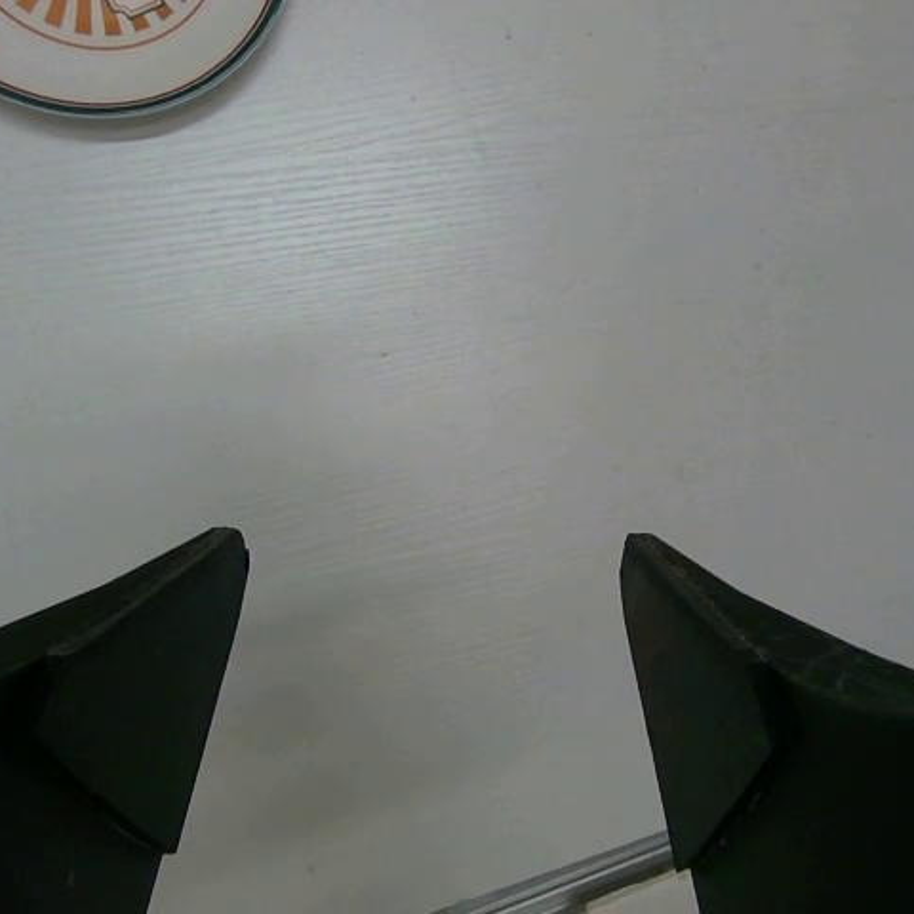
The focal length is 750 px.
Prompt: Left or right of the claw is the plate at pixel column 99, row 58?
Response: left

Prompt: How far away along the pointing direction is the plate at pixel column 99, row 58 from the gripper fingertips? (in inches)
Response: 10.2 inches

